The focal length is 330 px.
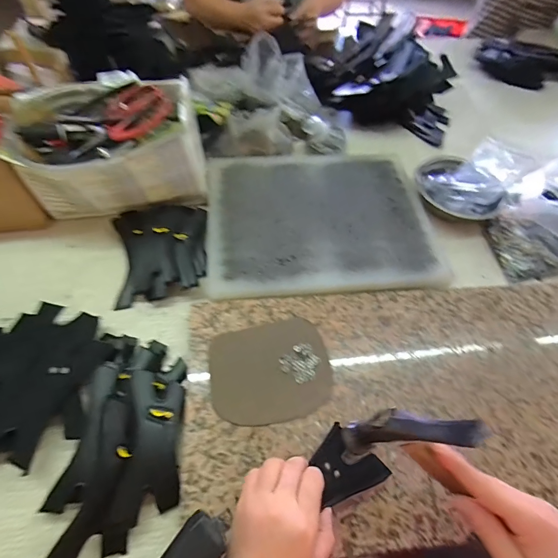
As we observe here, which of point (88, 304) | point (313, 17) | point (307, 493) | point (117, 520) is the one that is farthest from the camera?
point (313, 17)

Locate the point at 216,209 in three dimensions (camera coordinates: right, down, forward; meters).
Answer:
(-0.107, -0.118, 0.568)

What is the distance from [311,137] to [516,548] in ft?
2.19

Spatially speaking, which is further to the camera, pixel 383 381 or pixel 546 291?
pixel 546 291

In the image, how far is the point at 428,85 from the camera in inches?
31.86

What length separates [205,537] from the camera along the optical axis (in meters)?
0.26

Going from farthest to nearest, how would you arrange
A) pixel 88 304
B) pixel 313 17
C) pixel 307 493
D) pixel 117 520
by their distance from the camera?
pixel 313 17 → pixel 88 304 → pixel 117 520 → pixel 307 493

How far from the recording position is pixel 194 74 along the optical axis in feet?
2.29

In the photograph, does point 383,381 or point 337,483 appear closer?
point 337,483

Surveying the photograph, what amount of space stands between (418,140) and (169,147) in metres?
0.55

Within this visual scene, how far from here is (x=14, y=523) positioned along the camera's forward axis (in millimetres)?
353

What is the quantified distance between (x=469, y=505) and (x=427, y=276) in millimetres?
317

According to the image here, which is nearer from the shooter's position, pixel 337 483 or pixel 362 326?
pixel 337 483

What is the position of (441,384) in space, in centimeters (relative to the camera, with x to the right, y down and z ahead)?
(20.8, 13.6, 42.8)

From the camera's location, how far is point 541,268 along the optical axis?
0.57 metres

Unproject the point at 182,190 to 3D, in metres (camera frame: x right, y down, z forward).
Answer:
(-0.163, -0.151, 0.568)

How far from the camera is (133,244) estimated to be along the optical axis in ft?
1.75

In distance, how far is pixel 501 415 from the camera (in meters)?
0.41

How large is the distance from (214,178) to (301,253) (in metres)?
0.23

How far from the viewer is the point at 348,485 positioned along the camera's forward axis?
349mm

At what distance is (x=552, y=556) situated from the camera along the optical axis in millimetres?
250

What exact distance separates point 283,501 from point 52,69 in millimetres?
730

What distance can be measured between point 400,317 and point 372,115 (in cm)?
53.1
